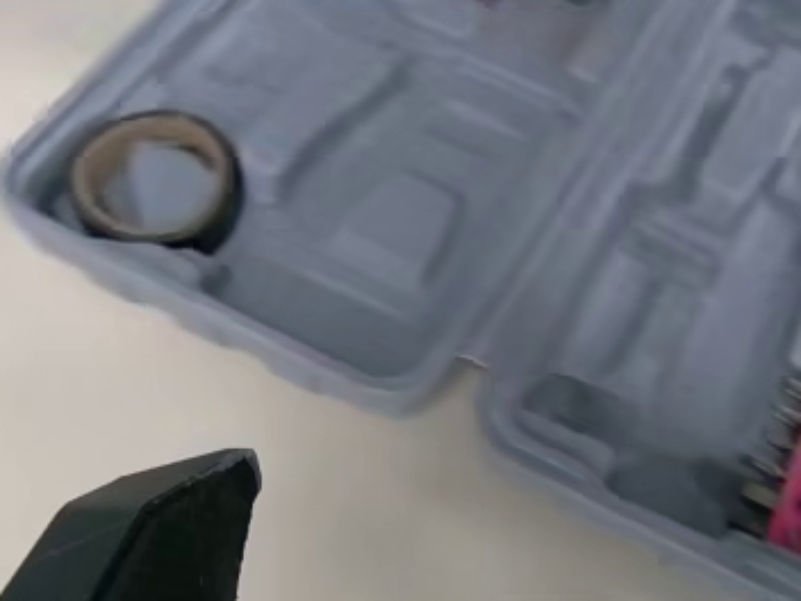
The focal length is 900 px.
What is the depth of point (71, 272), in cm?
22.1
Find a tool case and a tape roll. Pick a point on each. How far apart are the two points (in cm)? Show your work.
Tool case: pixel (563, 185), depth ~ 23.1 cm
Tape roll: pixel (103, 160), depth ~ 22.5 cm
Difference in the image plane ~ 11.7 cm
Depth difference = 23.1 - 22.5 = 0.6 cm
Total distance = sqrt(difference in the image plane**2 + depth difference**2) = sqrt(11.7**2 + 0.6**2) = 11.7 cm
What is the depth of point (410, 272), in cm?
22.3
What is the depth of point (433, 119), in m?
0.249
